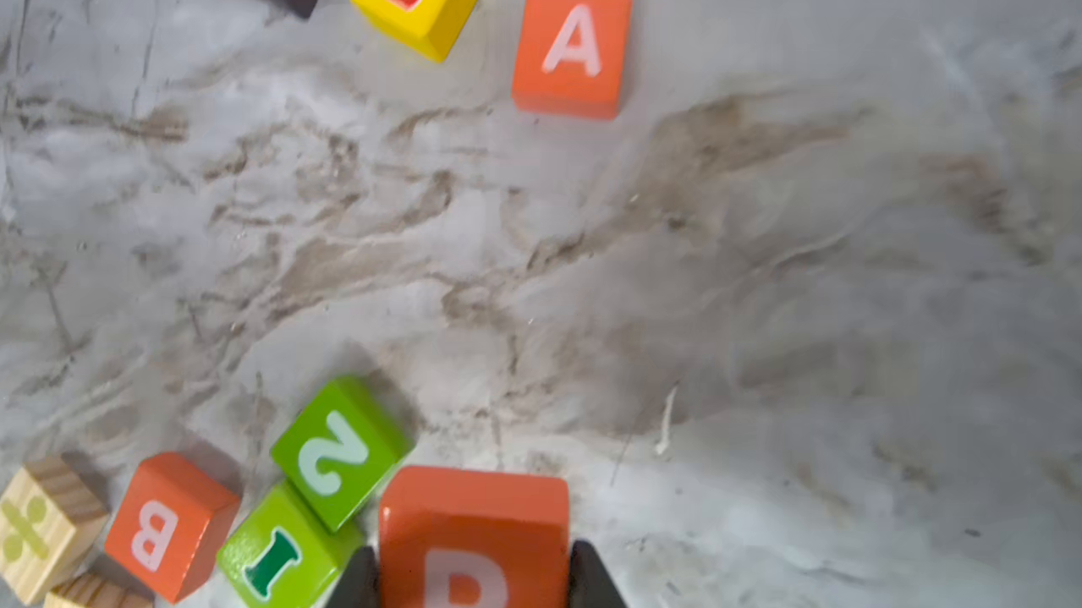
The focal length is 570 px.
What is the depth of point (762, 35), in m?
0.160
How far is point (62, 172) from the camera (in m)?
0.210
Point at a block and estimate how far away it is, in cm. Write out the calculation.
Position in the image: (471, 530)
Endpoints: (381, 589), (566, 599)
Apparent size = sqrt((566 - 381)^2 + (599 - 589)^2) = 185 px
True size: about 2.8 cm
Depth = focal length * true size / apparent size = 570 * 2.8 / 185 = 8.6 cm
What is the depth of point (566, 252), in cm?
16.7
